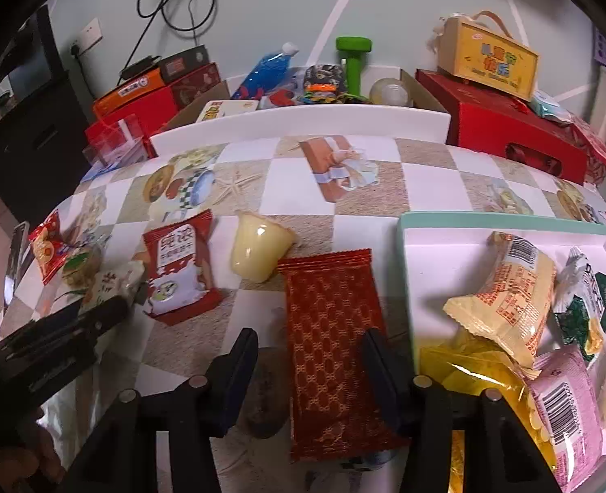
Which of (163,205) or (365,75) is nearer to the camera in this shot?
(163,205)

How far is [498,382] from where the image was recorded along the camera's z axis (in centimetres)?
6.9

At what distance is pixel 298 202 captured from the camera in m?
0.20

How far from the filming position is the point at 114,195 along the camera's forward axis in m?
0.26

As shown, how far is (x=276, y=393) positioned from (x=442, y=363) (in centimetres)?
8.7

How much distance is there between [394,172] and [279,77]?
15.04 inches

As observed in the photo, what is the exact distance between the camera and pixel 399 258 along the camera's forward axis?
0.15m

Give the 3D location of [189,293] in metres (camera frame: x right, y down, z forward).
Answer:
(-0.069, 0.028, 0.139)

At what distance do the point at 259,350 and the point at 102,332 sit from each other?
109mm

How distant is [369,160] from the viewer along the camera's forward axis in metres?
0.22

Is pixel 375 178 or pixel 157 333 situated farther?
pixel 375 178

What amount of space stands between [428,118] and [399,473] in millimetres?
329

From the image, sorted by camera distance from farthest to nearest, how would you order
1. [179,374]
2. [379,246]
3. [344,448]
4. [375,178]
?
[375,178], [379,246], [179,374], [344,448]

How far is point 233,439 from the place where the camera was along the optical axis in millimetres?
102

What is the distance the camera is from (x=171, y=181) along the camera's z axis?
243 mm

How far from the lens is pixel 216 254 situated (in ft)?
0.61

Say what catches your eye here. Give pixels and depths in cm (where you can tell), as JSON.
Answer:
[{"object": "pink packet", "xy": [564, 404]}, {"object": "beige bag", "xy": [511, 294], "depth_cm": 8.9}, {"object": "teal-rimmed white tray", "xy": [405, 241]}, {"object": "long red patterned packet", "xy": [332, 355], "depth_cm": 12.0}]

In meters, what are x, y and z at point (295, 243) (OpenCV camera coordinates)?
(-0.006, -0.002, 0.182)
